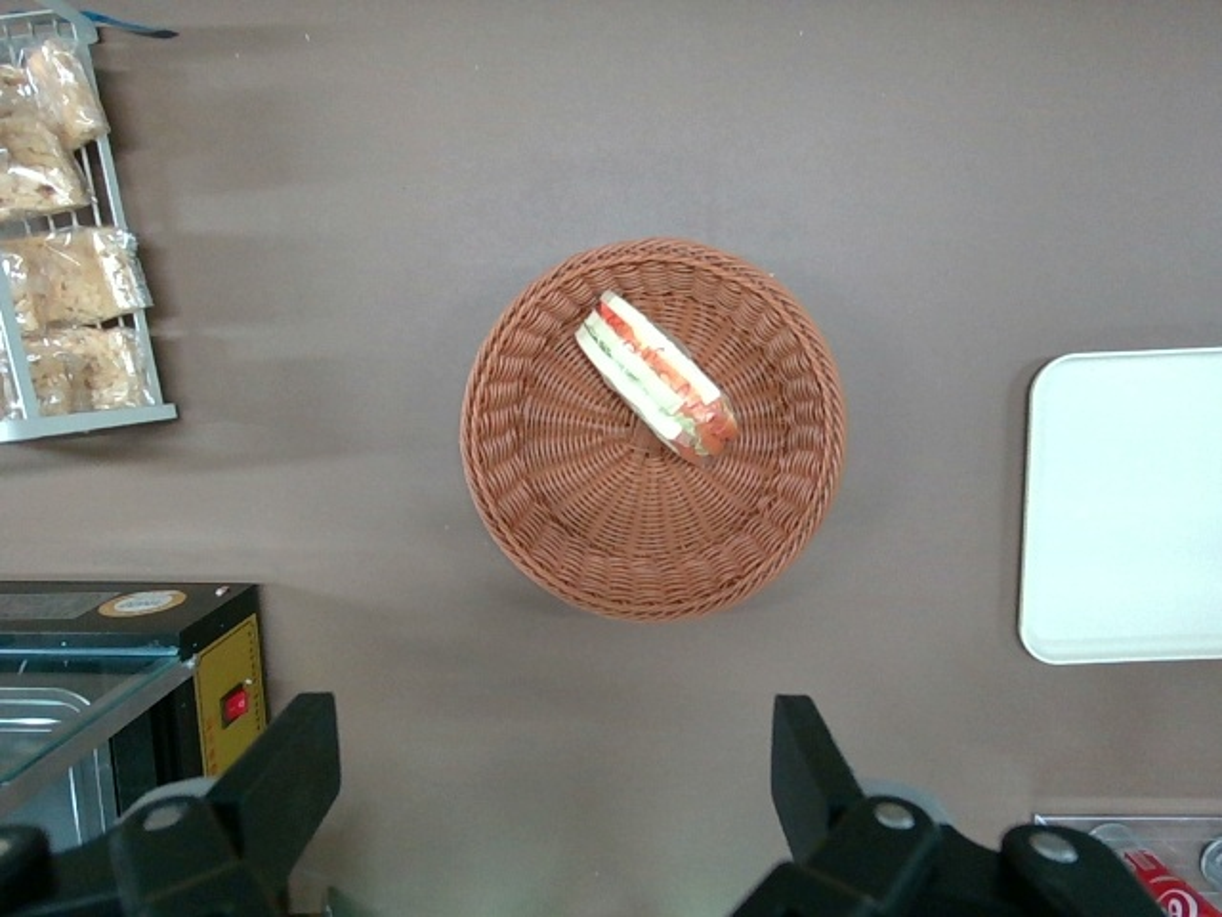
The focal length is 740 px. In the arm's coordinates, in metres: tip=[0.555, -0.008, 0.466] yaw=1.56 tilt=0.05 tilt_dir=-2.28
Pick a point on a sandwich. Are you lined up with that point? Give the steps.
Sandwich: pixel (655, 375)
Where the gripper would land: (619, 458)
Offset right in the image: about 0.028 m
Offset up in the image: about 0.068 m
Image right, in the arm's axes = (cos(yaw), sin(yaw)) = (cos(1.56), sin(1.56)) = (0.011, 1.000)
Image up, in the arm's axes = (-sin(yaw), cos(yaw)) = (-1.000, 0.011)
Move = offset right * image right + offset up * image up = 0.028 * (0.011, 1.000) + 0.068 * (-1.000, 0.011) = (-0.068, 0.029) m
Goal = tip + move = (0.555, -0.008) + (-0.068, 0.029) = (0.487, 0.021) m
Distance to move = sqrt((-0.068)^2 + 0.029^2) = 0.074 m
Lined up (within 0.02 m)? 0.074 >= 0.02, so no
